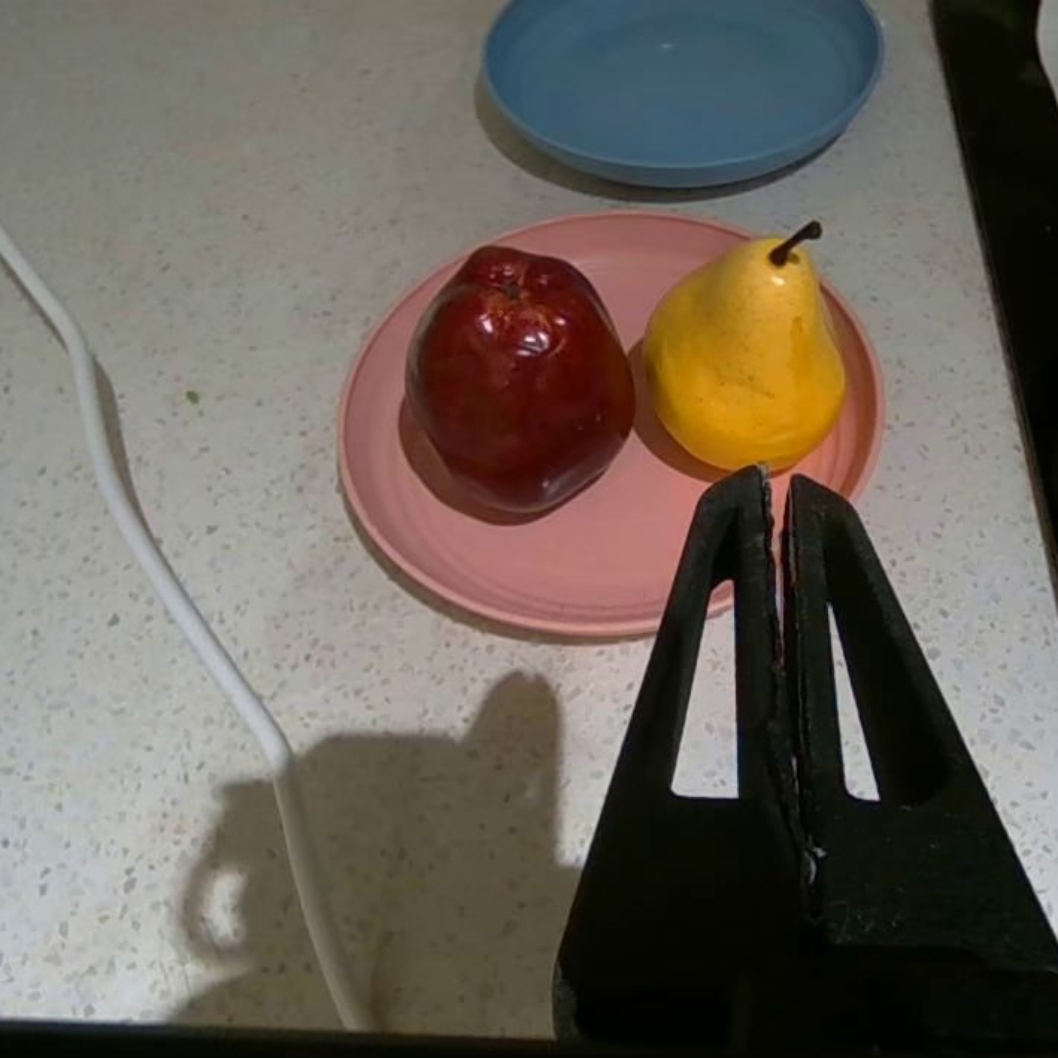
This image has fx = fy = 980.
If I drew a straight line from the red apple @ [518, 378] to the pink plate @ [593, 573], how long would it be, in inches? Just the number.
3.1
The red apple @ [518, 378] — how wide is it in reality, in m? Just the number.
0.072
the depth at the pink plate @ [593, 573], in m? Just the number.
0.344
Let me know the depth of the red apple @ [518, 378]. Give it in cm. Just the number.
29.9
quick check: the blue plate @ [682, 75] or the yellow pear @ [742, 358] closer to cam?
yellow pear
